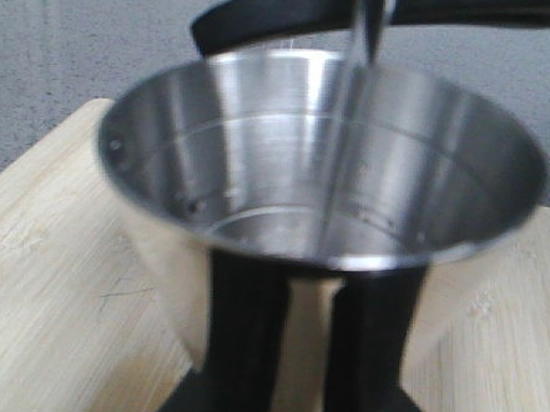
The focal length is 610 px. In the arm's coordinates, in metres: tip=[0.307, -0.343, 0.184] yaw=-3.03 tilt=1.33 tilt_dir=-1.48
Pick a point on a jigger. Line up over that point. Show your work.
Jigger: pixel (317, 204)
Spot straight below the gripper: (286, 379)
Error right in the image ≈ -0.002 m
Error up in the image ≈ -0.007 m (measured in the arm's xy plane; from this camera angle, the point appears above the landing spot)
Image right, in the arm's axes = (cos(yaw), sin(yaw)) = (cos(-3.03), sin(-3.03)) = (-0.994, -0.111)
Image up, in the arm's axes = (-sin(yaw), cos(yaw)) = (0.111, -0.994)
Move = error right × image right + error up × image up = -0.002 × (-0.994, -0.111) + (-0.007) × (0.111, -0.994) = (0.001, 0.007) m
New position = tip + move = (0.307, -0.343) + (0.001, 0.007) = (0.308, -0.336) m
Length of the move = √(0.001² + 0.007²) = 0.007 m
Lined up already (within 0.02 m)? 0.007 < 0.02, so yes
